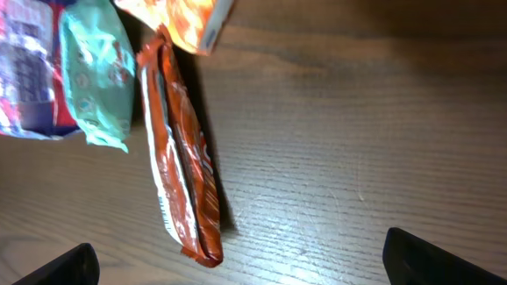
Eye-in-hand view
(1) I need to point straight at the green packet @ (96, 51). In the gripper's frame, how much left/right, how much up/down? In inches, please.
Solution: left: 3.8 inches, up: 2.2 inches
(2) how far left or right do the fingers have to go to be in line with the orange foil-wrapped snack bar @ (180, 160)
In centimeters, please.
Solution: left: 3.6 centimeters
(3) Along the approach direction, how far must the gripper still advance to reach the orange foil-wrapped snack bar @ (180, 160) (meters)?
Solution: 0.107 meters
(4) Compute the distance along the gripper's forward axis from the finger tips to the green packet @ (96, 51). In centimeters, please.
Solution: 13.9 centimeters
